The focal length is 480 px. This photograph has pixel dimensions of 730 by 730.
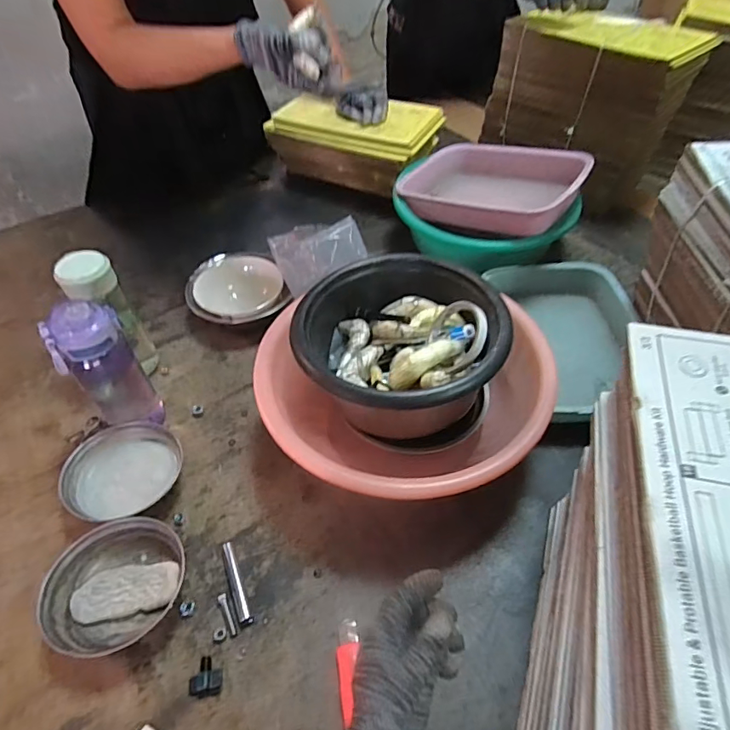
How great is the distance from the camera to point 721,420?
0.343 metres

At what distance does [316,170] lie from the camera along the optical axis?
3.942ft

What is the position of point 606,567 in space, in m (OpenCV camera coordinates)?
(0.181, 0.153, 0.346)

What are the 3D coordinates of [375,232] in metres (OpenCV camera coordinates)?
(0.026, -0.291, 1.081)

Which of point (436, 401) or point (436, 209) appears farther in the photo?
point (436, 209)

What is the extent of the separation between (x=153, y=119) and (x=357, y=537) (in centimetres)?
95.7

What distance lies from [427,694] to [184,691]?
0.321 metres

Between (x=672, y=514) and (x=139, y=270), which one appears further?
(x=139, y=270)

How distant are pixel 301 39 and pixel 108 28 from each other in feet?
1.157

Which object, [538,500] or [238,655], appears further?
[538,500]

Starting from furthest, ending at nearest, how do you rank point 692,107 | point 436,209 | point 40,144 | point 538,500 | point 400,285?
1. point 40,144
2. point 692,107
3. point 436,209
4. point 400,285
5. point 538,500

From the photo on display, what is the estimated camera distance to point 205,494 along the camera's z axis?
2.151 ft

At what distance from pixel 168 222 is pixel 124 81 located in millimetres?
376

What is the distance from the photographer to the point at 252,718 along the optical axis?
47.8cm

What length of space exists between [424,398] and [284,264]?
15.64 inches

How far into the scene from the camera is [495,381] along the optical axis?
0.707m

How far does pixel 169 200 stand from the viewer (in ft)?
3.725

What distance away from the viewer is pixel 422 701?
0.309m

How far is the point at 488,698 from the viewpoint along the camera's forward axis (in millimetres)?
474

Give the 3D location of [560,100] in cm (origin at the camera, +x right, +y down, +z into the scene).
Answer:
(40.1, -53.8, 98.9)

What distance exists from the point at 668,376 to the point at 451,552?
33.1 centimetres

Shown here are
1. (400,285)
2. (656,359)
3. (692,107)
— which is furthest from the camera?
(692,107)

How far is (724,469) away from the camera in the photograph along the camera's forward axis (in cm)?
31.6
